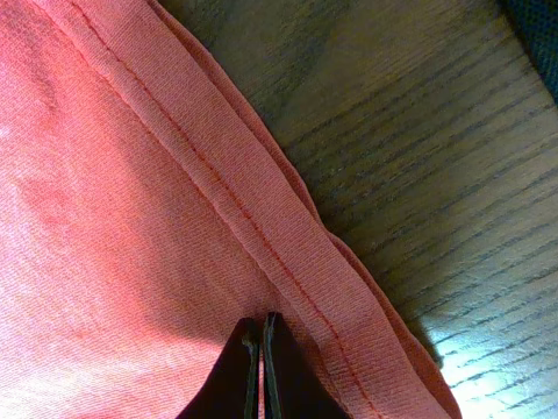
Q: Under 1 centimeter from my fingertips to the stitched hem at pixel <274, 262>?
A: Nope.
